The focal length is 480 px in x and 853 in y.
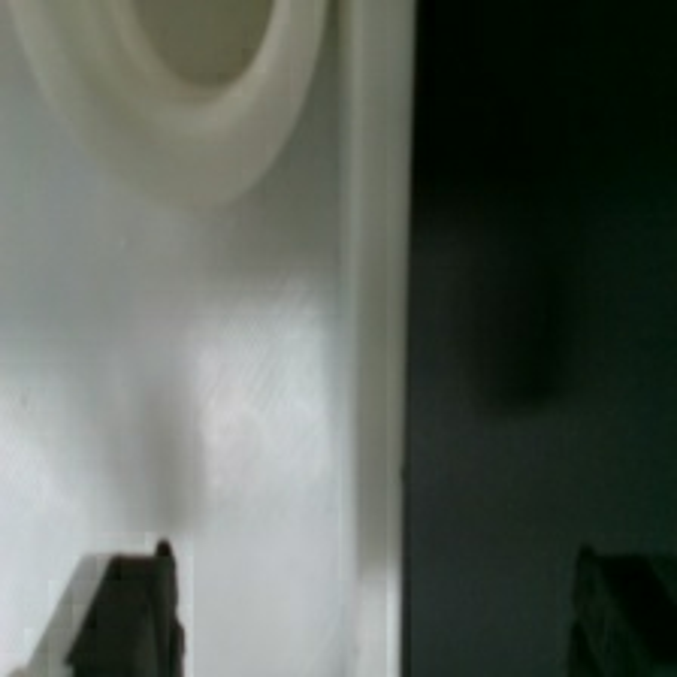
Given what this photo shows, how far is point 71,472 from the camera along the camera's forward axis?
0.314 feet

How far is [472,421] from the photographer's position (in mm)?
103

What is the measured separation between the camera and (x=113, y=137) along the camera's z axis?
7.9 centimetres

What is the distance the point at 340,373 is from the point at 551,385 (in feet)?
0.15

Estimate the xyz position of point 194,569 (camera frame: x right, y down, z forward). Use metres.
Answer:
(-0.032, 0.029, 0.103)

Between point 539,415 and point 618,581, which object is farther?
point 539,415

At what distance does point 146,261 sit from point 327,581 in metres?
0.06

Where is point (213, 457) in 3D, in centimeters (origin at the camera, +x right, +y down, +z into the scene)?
(-2.7, 1.4, 9.8)

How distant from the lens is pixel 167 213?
86mm

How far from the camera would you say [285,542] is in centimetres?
10.4

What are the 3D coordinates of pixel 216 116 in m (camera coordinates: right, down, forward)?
(-0.021, -0.021, 0.081)

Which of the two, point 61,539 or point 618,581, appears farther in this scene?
point 61,539

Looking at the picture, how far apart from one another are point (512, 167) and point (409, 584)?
0.06 meters

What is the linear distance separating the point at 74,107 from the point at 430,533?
0.273 ft

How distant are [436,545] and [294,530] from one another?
3.2cm

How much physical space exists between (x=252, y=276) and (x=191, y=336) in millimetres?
14

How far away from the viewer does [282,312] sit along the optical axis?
0.09 metres

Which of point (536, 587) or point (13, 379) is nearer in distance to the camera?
point (13, 379)

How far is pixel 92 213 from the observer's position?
8.5 cm

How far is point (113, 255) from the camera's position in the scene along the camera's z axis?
8.7 cm

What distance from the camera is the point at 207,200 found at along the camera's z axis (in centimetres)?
8.3
